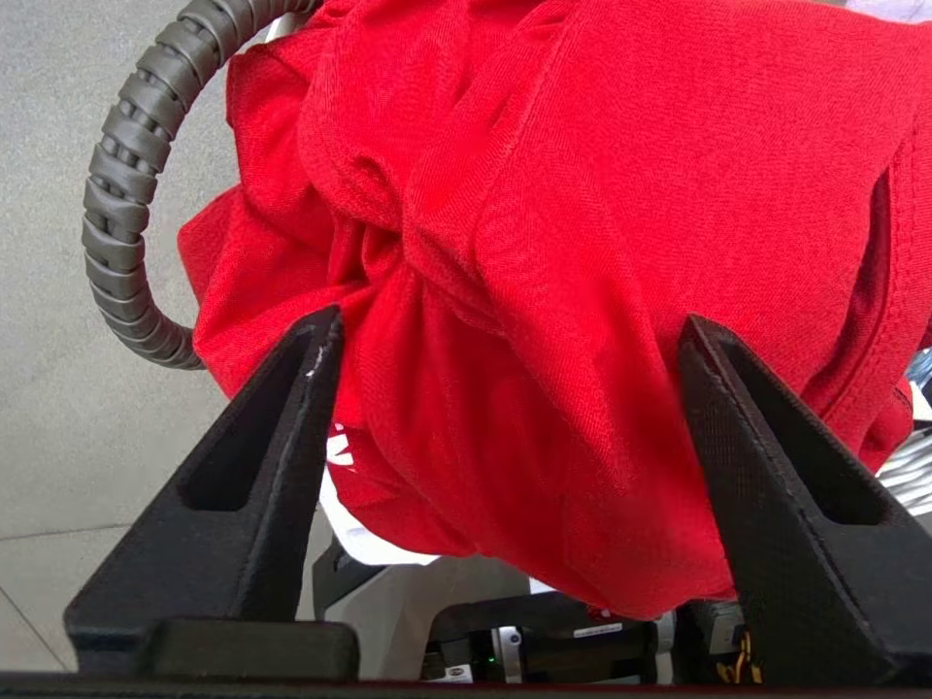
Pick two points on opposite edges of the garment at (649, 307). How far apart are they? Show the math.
Actual span: about 16.2 cm
Edges: (199, 300), (931, 313)
Span in the image = sqrt((931 - 199)^2 + (313 - 300)^2) = 732 px
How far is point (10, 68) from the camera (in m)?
0.456
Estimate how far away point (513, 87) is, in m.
0.119
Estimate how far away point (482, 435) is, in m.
0.143
